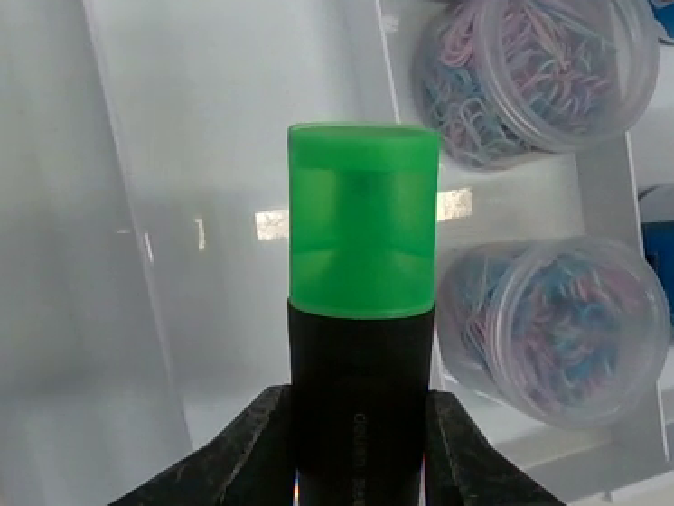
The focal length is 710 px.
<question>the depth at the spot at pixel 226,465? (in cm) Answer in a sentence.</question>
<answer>The camera sees the spot at pixel 226,465 at a depth of 9.9 cm.</answer>
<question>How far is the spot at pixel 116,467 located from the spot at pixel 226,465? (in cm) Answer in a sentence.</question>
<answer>The distance of the spot at pixel 116,467 from the spot at pixel 226,465 is about 14.3 cm.</answer>
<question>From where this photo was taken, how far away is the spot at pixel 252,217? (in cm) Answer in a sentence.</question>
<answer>The distance between the lens and the spot at pixel 252,217 is 23.5 cm.</answer>
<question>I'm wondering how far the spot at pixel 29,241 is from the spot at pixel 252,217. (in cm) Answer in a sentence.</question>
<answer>The distance separating the spot at pixel 252,217 and the spot at pixel 29,241 is roughly 6.7 cm.</answer>
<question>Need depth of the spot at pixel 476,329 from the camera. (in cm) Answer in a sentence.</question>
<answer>The distance from the camera to the spot at pixel 476,329 comes out to 21.9 cm.</answer>
